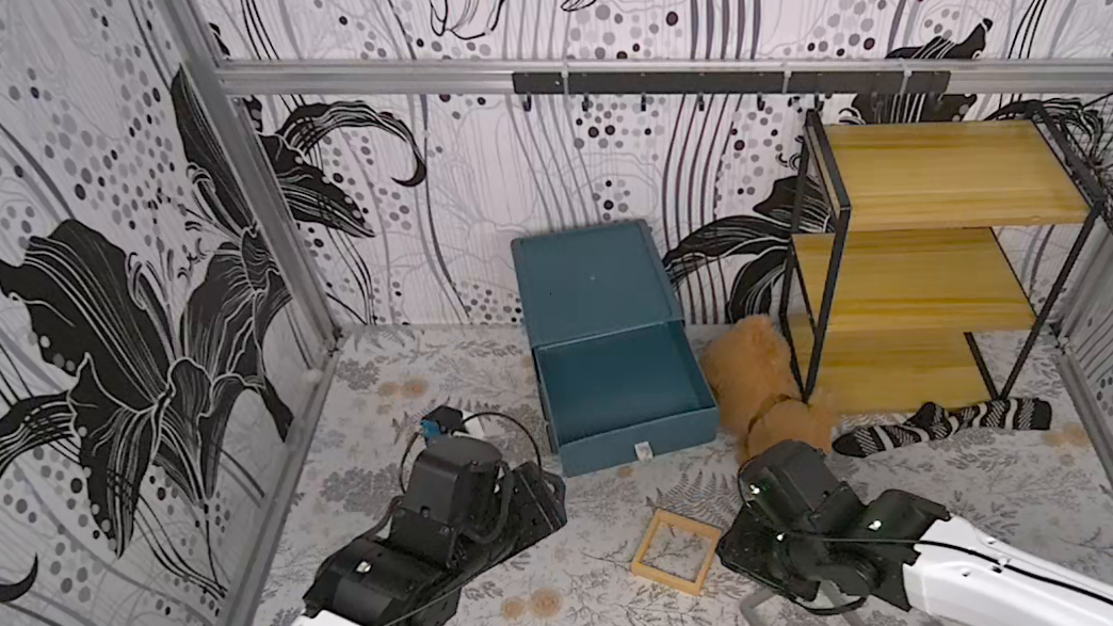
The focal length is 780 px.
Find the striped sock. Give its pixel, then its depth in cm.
(928, 420), 109.9 cm
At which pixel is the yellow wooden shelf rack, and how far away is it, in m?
(928, 262), 1.085 m
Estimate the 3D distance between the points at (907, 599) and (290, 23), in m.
0.91
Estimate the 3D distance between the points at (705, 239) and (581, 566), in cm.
51.2
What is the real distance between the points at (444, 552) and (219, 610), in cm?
61.4
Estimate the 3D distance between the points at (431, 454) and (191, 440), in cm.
54.1
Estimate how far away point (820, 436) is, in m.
0.98
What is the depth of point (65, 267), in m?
0.72
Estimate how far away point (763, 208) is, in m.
1.12
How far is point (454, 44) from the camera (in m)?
0.93
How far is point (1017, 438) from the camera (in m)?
1.10
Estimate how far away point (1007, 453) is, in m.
1.08
